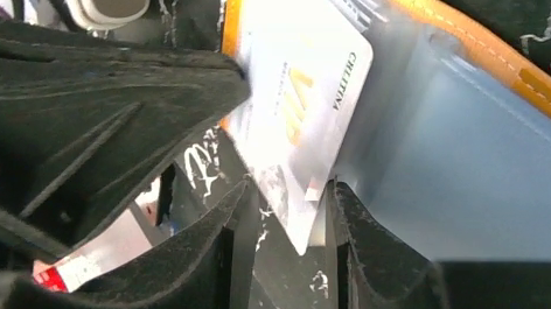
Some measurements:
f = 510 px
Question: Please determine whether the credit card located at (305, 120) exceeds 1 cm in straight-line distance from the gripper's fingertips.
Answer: Yep

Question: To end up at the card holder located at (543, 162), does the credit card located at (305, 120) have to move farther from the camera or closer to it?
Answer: Closer

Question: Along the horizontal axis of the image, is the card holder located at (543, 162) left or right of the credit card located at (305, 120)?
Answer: Right

